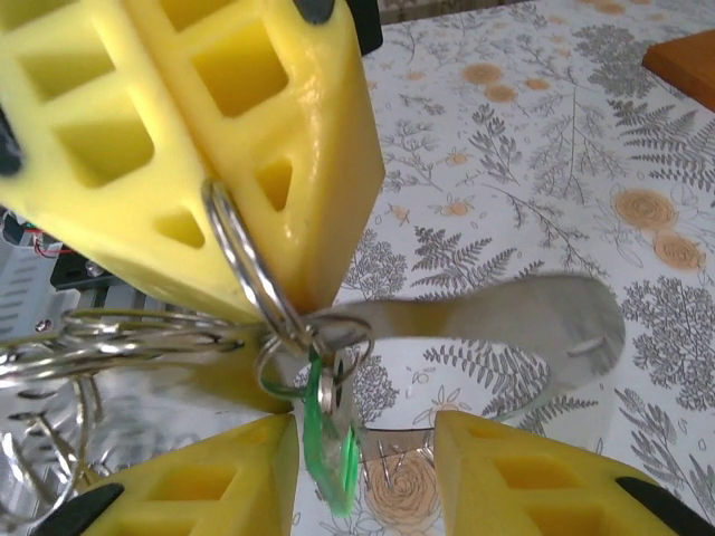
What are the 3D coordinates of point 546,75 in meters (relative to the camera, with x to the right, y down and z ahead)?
(0.183, -0.189, 0.425)

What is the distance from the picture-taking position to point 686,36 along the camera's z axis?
0.41 m

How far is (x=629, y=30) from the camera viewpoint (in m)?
0.46

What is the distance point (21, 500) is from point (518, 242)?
32.8 centimetres

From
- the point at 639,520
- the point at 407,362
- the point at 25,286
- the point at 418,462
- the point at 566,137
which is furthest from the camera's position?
the point at 566,137

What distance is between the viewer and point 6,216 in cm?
36.0

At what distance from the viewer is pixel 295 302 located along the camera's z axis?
5.7cm

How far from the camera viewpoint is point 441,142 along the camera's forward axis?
0.38 meters

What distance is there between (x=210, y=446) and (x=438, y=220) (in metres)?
0.27

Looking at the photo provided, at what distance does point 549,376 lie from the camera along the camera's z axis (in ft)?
0.79

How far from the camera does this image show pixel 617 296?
10.53 inches

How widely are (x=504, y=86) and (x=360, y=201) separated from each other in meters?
0.41

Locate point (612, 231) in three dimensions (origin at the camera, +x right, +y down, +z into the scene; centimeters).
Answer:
(17.4, -2.5, 29.9)

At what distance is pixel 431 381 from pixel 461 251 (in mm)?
98

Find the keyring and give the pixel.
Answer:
[237,257]

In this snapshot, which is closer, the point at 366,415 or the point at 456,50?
the point at 366,415

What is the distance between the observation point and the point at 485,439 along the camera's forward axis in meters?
0.08

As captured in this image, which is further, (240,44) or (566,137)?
(566,137)
